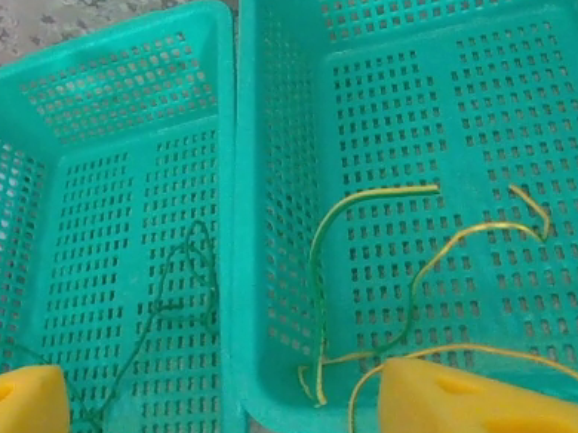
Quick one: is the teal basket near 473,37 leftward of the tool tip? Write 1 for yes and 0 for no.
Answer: 0
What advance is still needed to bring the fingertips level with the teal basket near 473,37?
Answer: 388 mm
